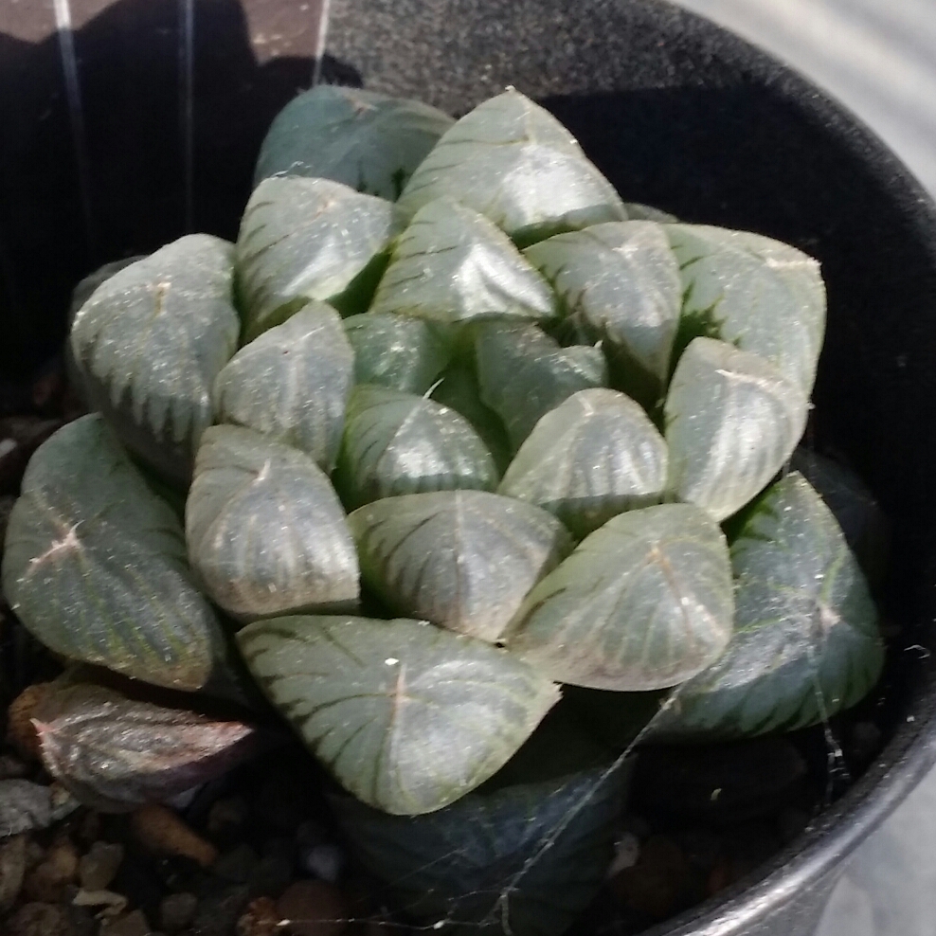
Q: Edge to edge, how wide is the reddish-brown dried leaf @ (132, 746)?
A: 8 mm
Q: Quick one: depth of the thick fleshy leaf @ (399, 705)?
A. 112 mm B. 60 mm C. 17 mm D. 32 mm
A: A
